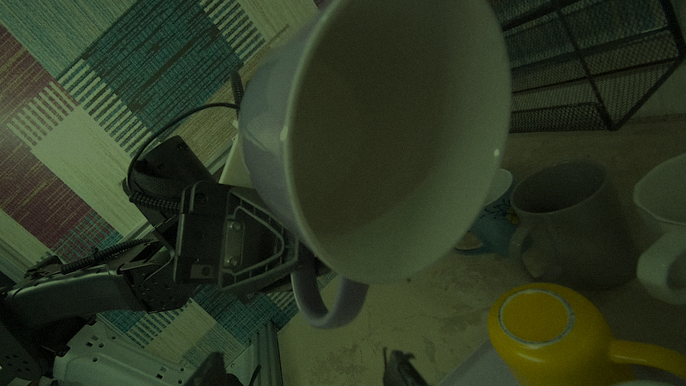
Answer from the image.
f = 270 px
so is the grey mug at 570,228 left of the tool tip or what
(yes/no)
no
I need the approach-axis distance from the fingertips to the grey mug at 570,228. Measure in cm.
16.9 cm
